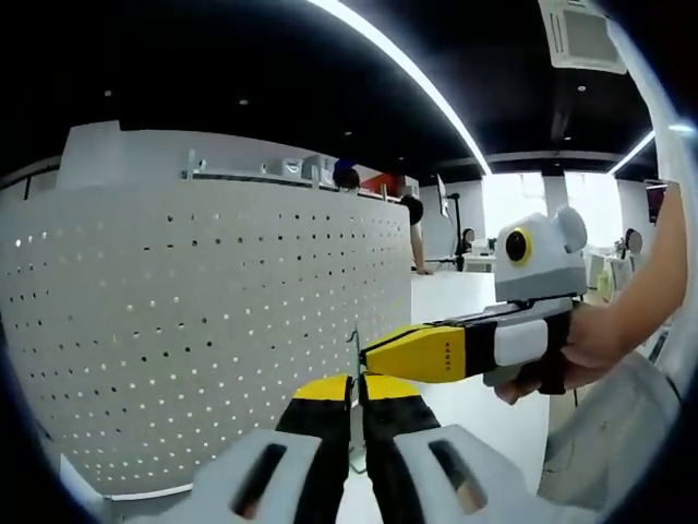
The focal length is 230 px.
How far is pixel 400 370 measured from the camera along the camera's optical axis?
0.335 ft

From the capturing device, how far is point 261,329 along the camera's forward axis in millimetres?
245

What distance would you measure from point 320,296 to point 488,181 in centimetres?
567.5

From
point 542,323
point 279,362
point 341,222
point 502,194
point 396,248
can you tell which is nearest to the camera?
point 542,323

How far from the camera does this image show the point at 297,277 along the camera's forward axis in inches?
11.13

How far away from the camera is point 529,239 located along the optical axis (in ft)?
0.427

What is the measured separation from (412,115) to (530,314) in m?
3.553

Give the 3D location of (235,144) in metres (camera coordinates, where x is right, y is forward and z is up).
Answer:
(-1.446, 2.302, 1.513)

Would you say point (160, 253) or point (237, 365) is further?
point (237, 365)

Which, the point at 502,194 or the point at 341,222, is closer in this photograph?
the point at 341,222

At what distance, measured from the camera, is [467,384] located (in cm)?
39.3

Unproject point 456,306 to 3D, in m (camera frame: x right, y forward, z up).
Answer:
(0.463, 0.937, -0.174)

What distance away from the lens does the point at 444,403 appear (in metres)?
0.351

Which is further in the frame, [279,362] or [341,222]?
[341,222]

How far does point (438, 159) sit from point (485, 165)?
1004 mm

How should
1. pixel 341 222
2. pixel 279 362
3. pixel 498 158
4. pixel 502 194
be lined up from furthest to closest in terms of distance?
1. pixel 502 194
2. pixel 498 158
3. pixel 341 222
4. pixel 279 362

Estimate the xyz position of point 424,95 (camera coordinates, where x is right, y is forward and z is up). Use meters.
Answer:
(0.945, 2.266, 2.213)

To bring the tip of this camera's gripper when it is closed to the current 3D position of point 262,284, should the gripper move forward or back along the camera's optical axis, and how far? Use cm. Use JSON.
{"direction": "forward", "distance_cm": 12.2}

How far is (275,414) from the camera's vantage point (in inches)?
10.00

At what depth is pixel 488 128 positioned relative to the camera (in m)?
2.859

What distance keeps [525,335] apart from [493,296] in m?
1.142

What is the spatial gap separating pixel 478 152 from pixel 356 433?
4231mm

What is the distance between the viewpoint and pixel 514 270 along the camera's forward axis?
14.7 centimetres

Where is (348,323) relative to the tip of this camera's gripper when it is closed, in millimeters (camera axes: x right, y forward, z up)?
(-3, 233, -39)

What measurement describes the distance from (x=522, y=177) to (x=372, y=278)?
569.2 cm

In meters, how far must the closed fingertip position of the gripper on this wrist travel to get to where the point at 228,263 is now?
0.164

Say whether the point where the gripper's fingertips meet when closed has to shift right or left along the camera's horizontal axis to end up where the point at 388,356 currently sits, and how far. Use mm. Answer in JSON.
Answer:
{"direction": "right", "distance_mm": 20}
